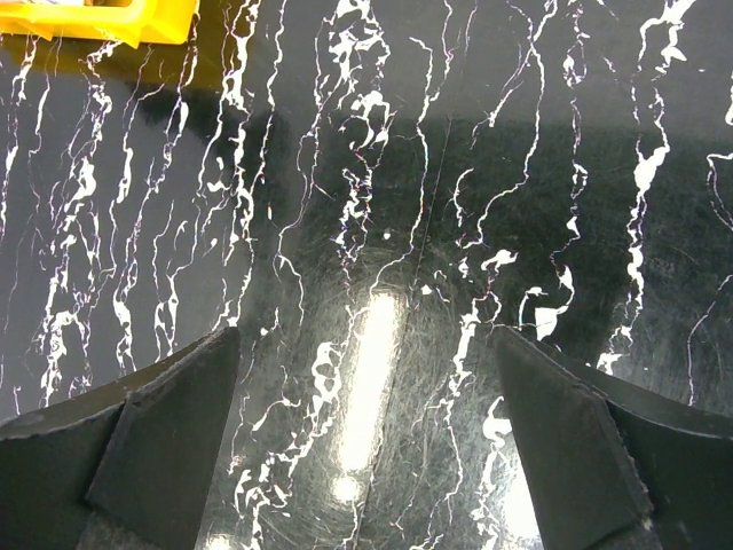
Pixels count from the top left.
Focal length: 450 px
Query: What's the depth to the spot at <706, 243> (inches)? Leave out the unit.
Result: 10.0
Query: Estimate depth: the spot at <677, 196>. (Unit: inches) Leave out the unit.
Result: 10.3
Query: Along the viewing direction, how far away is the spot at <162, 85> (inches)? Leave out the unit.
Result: 16.2
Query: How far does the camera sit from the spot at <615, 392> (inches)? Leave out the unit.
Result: 3.5
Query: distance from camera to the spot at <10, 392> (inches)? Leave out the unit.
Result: 18.4
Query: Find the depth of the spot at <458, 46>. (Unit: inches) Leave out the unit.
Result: 12.3
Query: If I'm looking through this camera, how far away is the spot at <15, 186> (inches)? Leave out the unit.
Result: 18.9
